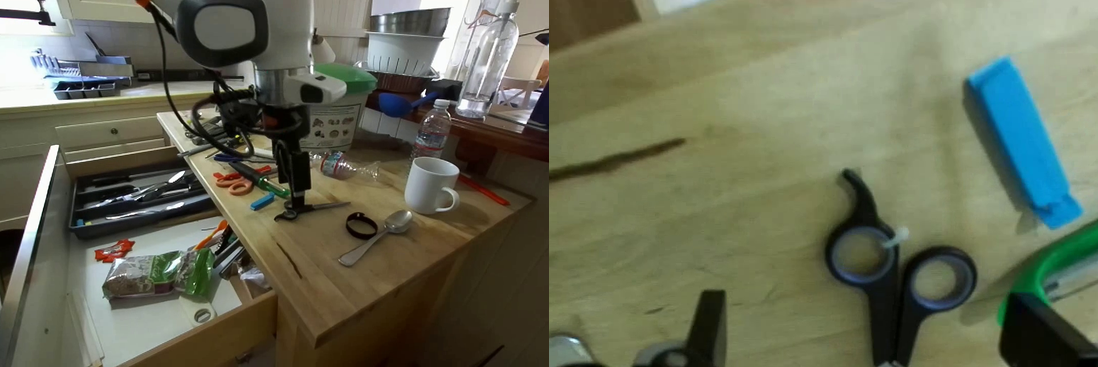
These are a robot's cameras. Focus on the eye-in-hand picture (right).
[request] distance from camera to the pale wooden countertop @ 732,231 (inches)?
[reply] Estimated at 8.2 in.
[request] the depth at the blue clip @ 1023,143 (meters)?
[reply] Approximately 0.181 m.
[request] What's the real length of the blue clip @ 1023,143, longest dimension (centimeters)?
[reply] About 6.5 cm.
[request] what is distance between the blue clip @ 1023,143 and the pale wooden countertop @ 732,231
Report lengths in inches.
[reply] Close to 4.3 in.
